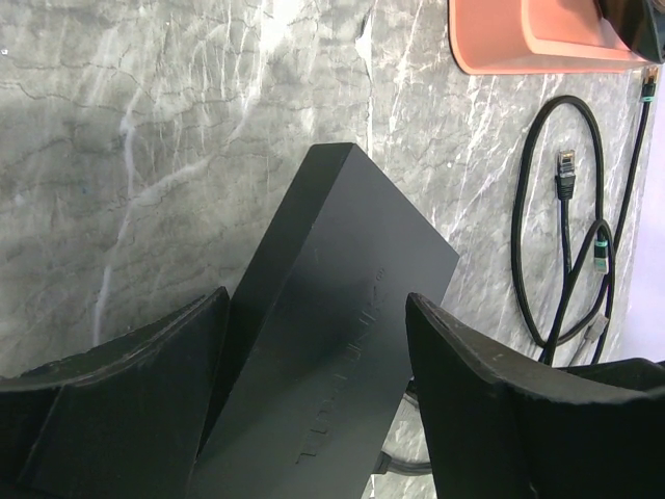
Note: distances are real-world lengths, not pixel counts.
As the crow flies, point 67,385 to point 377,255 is 5.0 in.
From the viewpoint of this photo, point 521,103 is 11.4 in away.
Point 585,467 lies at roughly 1.9 in from the camera.
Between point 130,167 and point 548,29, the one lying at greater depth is point 548,29.
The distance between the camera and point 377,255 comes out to 6.7 in.
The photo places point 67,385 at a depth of 2.5 in.
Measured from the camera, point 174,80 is 5.1 in away.
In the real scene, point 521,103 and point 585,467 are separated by 11.6 in, point to point.
